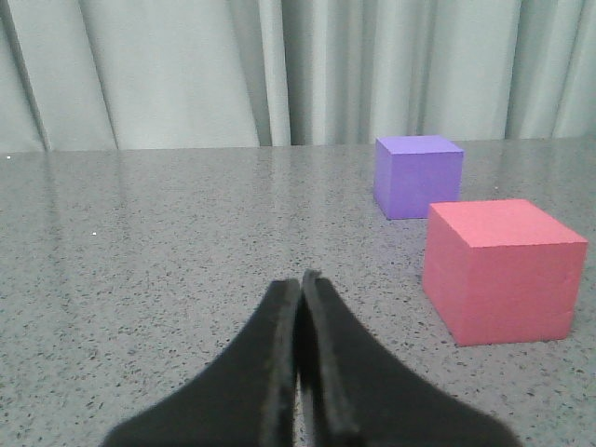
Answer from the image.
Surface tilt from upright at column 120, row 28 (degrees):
0
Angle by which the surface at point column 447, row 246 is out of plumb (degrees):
0
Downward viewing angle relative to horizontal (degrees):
24
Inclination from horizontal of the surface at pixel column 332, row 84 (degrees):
88
